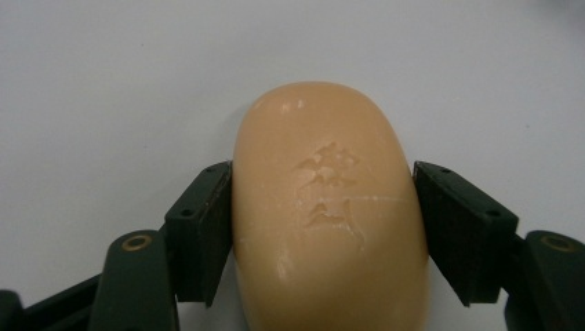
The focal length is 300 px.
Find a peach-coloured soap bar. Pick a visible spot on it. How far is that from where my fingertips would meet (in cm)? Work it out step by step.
Where the fingertips would meet: pixel (318, 185), depth ≈ 11.4 cm
Peach-coloured soap bar: pixel (330, 244), depth ≈ 7.3 cm
Forward = object depth − fingertip depth = 7.3 − 11.4 = -4.1 cm
Right of the fingertips ≈ 0.0 cm
Down from the fingertips ≈ 1.2 cm
Straight-line distance = √(forward² + right² + down²) = √((-4.1)² + 0.0² + 1.2²) = 4.3 cm
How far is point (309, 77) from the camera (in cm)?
13.1
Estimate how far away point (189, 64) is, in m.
0.132
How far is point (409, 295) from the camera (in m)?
0.075
